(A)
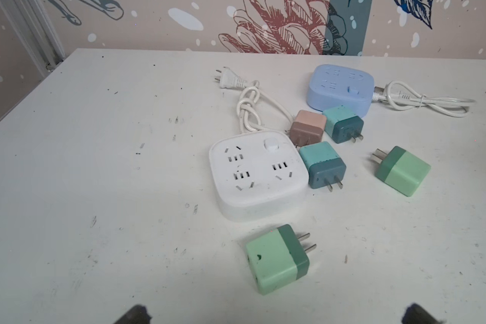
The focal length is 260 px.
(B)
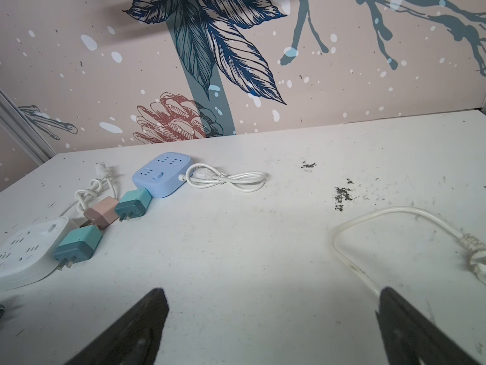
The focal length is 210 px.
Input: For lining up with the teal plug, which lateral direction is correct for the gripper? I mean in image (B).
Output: left
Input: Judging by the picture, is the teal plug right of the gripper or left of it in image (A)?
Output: right
